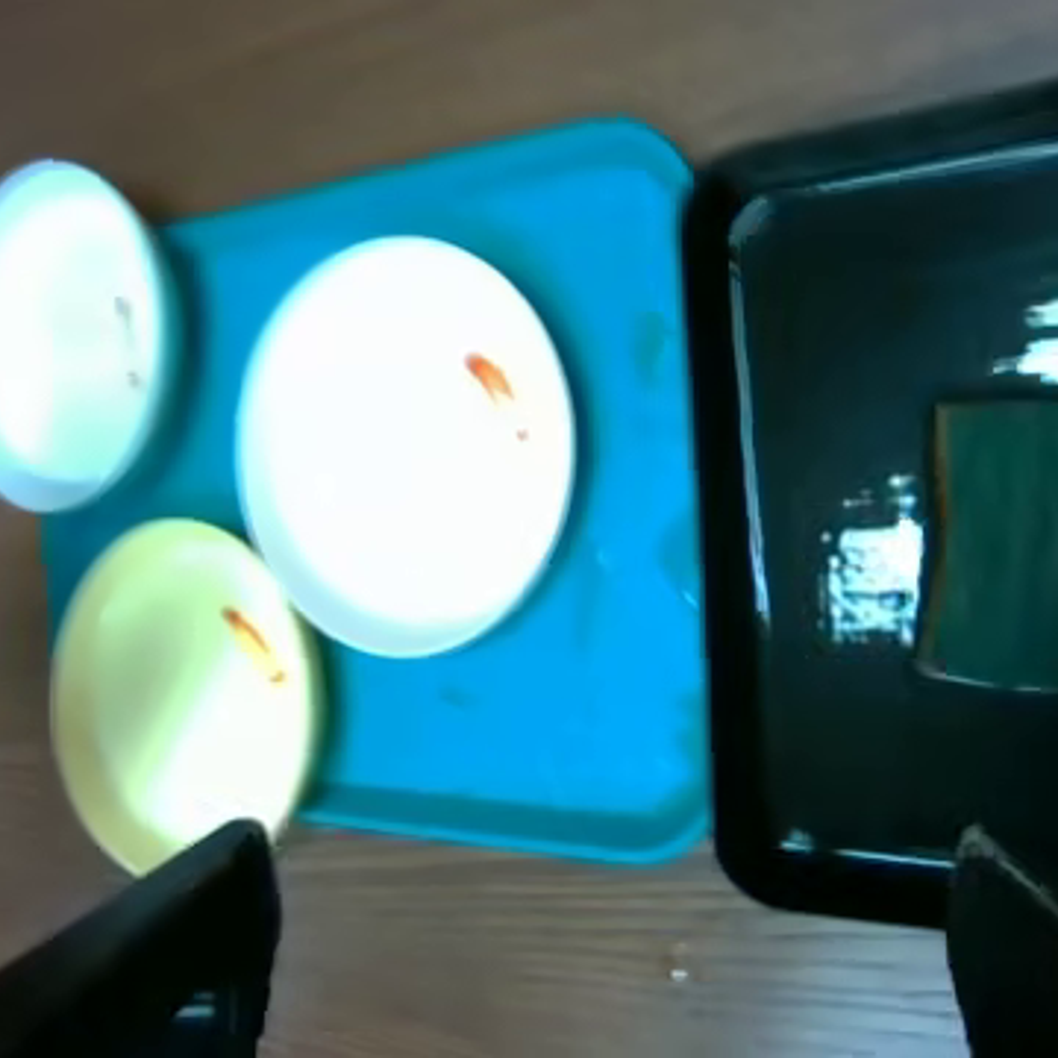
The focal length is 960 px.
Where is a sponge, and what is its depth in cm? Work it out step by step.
Position in the image: (1021, 545)
Edge pixels: (1003, 689), (1026, 399)
Apparent size = √((1026 − 1003)² + (689 − 399)²) = 291 px
Actual size ≈ 10.0 cm
Distance = focal length × actual size ÷ apparent size = 960 × 10.0 ÷ 291 = 33.0 cm
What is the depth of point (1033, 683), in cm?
32.5
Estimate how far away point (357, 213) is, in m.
0.454
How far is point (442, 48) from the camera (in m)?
0.434
